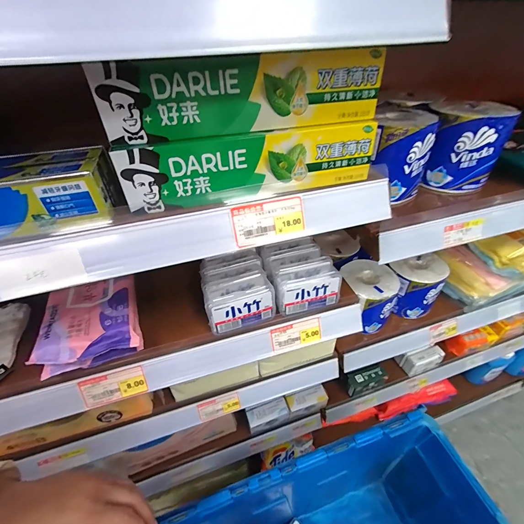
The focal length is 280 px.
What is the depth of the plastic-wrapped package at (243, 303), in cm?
36.1
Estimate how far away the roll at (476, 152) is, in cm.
41.5
